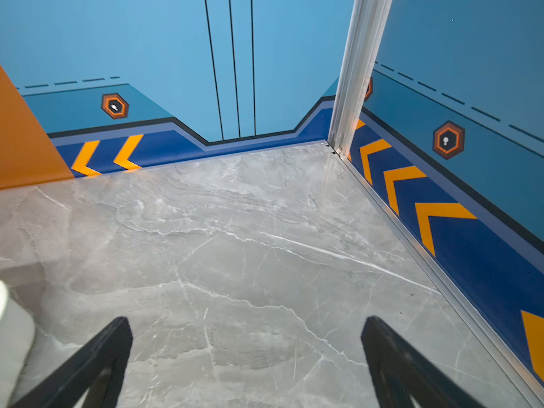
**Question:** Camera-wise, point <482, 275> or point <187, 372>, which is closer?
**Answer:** Point <187, 372>.

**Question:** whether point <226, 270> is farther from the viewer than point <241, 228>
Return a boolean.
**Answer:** False

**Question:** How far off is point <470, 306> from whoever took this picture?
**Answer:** 331 millimeters.

